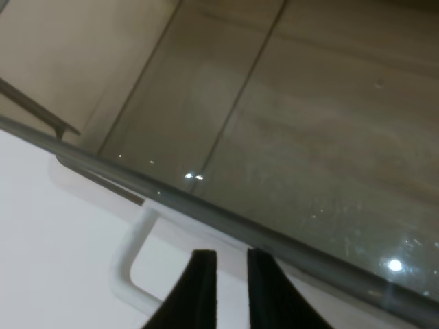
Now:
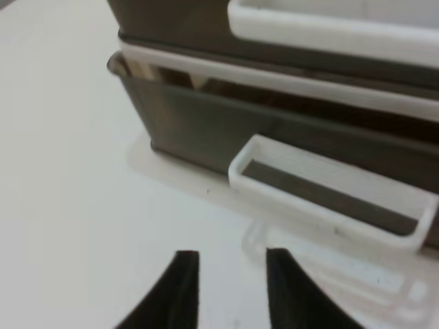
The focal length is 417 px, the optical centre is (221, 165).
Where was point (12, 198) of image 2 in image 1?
out of view
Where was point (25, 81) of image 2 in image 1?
out of view
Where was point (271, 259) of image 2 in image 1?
on the gripper
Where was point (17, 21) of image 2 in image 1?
out of view
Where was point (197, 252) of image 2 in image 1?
on the gripper
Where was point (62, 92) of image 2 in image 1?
out of view
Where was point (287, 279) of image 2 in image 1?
on the gripper
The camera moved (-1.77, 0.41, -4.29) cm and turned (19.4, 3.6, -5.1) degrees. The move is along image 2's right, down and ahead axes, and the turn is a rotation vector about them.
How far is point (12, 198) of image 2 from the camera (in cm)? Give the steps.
In image 1: out of view, so can't triangulate
Depth by eye ≈ 32.1 cm
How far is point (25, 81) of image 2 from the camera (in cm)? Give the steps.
In image 1: out of view, so can't triangulate
Depth by eye ≈ 41.4 cm
